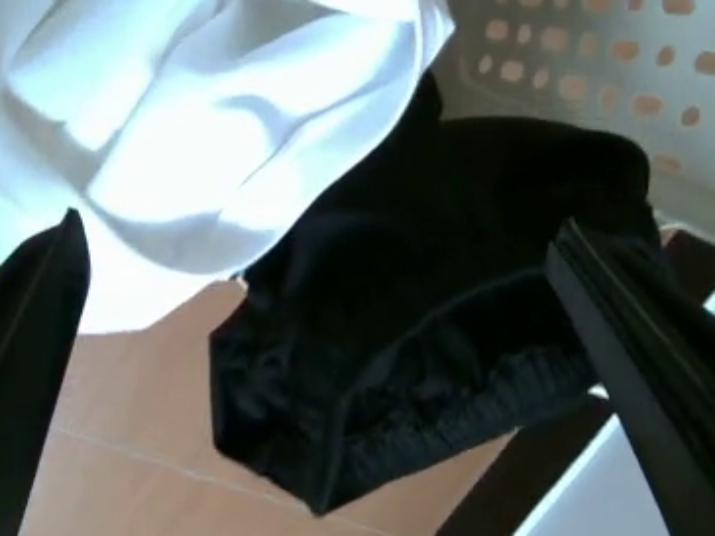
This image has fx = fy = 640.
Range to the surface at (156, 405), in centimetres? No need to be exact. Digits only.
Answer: 70
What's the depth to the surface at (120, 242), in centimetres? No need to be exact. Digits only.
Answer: 25
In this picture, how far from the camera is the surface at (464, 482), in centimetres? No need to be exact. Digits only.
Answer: 98
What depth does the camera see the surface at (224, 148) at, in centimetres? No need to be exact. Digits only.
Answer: 26
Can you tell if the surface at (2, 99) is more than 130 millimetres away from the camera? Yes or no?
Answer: yes
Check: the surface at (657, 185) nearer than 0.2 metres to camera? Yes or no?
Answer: no
